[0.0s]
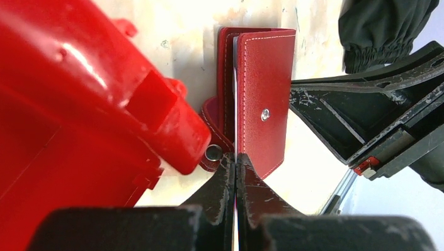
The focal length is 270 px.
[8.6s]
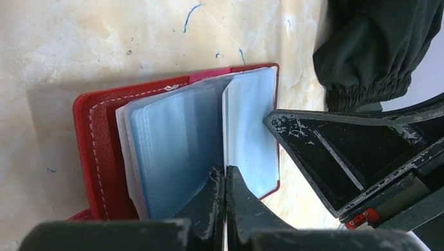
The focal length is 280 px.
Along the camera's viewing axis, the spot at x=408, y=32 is two hundred fifty-four millimetres out.
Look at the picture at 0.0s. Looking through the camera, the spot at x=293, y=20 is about two hundred thirty-two millimetres away.
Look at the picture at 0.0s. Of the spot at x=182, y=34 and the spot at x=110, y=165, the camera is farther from the spot at x=182, y=34.
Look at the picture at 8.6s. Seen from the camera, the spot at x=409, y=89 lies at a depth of five hundred one millimetres.
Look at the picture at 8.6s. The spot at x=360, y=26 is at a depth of two hundred fifty-six millimetres.
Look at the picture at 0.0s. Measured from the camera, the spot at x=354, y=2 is three hundred forty-five millimetres away.
